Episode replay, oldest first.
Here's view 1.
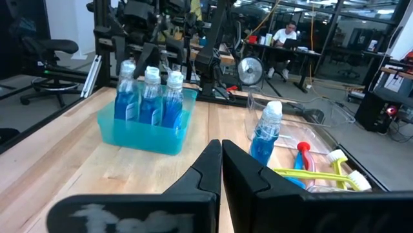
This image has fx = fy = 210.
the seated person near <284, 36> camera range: 12.6 ft
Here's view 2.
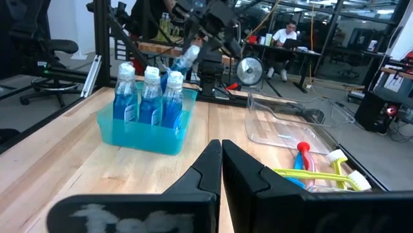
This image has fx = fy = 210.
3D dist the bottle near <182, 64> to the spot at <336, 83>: 16.4 ft
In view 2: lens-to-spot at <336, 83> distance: 14.9 ft
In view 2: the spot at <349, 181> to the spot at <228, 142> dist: 1.4 ft
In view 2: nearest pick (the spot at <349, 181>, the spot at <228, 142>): the spot at <228, 142>
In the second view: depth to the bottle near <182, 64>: 1.6 ft
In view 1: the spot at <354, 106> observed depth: 12.8 ft
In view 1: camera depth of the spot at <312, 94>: 13.8 ft
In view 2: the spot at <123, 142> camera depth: 1.5 ft
